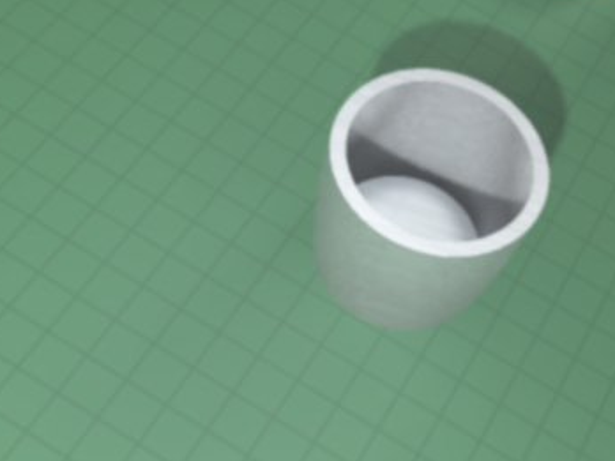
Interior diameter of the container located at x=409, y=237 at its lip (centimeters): 4.5
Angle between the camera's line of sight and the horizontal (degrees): 59
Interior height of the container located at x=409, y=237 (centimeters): 4.0
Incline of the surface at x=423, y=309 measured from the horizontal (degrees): 86
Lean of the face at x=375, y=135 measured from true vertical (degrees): 2
